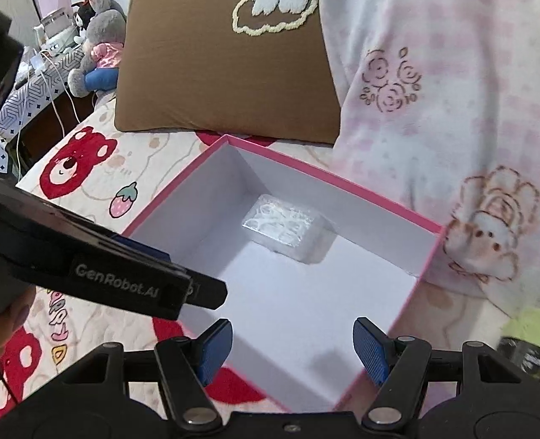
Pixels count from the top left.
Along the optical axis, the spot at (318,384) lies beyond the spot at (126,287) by 0.19 m.
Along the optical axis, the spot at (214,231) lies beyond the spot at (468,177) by 0.18 m.
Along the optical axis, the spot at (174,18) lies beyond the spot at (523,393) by 0.45 m.
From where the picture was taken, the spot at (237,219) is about 0.44 m away.
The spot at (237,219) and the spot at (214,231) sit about 0.04 m from each other.
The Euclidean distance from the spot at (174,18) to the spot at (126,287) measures 0.59 m.
